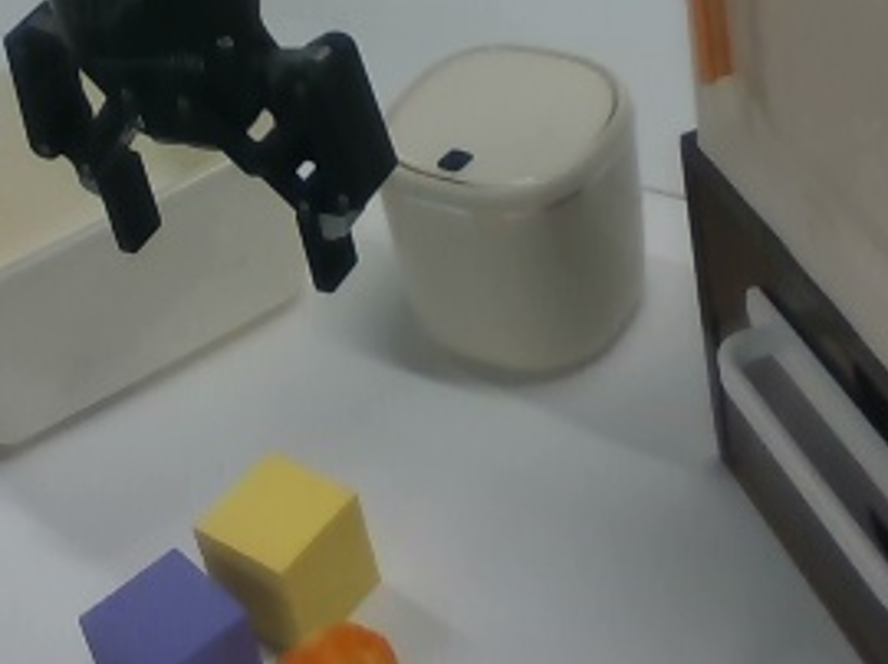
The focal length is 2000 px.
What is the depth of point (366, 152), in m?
0.711
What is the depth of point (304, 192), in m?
0.710
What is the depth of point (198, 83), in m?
0.708
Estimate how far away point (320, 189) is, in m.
0.713
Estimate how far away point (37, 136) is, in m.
0.775
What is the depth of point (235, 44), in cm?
69.0
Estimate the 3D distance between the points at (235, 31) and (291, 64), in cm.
2.2
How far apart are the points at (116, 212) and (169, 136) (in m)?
0.058
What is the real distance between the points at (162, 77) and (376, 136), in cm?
7.9
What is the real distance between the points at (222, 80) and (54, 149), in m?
0.101
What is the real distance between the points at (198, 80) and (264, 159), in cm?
3.6
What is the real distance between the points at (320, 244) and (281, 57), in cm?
7.8
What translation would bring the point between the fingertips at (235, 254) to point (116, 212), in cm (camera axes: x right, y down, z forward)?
-4.6, -1.6, 0.7
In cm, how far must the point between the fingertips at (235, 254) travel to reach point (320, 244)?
5.5
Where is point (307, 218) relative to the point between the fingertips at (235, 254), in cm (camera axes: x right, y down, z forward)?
2.5, -1.8, -5.2
